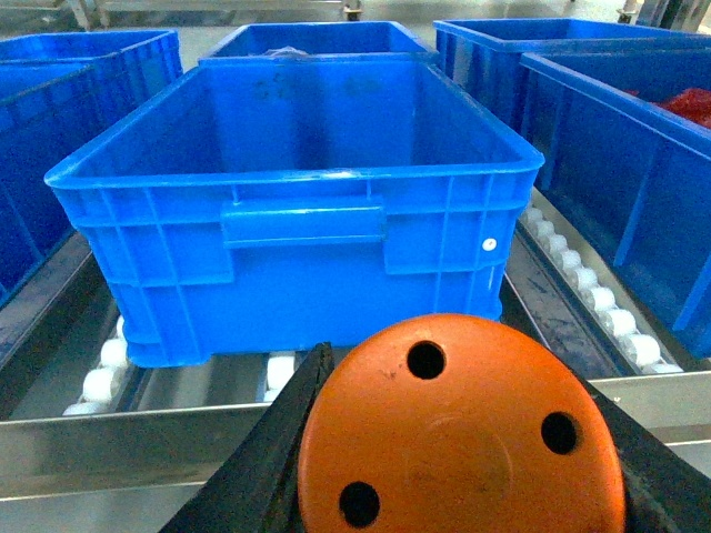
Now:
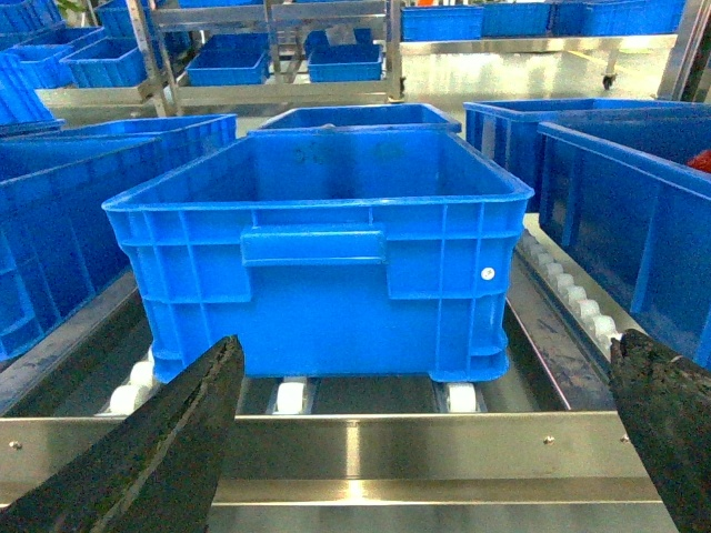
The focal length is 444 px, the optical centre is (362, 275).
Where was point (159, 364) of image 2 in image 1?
[134, 348]
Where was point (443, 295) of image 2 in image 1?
[443, 269]
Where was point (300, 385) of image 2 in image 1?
[290, 360]
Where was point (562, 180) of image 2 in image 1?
[545, 119]
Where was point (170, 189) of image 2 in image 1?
[123, 147]
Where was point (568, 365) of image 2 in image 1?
[561, 330]
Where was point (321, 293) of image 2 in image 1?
[312, 271]
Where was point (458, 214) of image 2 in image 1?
[463, 186]
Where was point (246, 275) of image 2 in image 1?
[228, 256]
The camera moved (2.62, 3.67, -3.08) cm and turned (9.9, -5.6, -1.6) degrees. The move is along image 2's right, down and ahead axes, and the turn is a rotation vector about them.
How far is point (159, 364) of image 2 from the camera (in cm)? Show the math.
In image 1: (134, 348)
Lens distortion: small
Corrected for the turn = (134, 348) rotated by (-9.9, 5.6, 1.6) degrees = (175, 419)
Disparity in y = 419 - 364 = 55 px
Pixels from centre = 419 - 275 = 144 px
Depth = (focal length * move down - pixels from centre * move ahead) / disparity = (444 * 3.67 - 144 * (-3.08)) / 55 = (1629.48 - (-443.52)) / 55 = 2073 / 55 = 37.7 cm
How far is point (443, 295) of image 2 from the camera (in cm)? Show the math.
In image 1: (443, 269)
Lens distortion: small
Corrected for the turn = (443, 269) rotated by (-9.9, 5.6, 1.6) degrees = (489, 350)
Disparity in y = 350 - 295 = 55 px
Pixels from centre = 350 - 275 = 75 px
Depth = (focal length * move down - pixels from centre * move ahead) / disparity = (444 * 3.67 - 75 * (-3.08)) / 55 = (1629.48 - (-231)) / 55 = 1860.48 / 55 = 33.8 cm
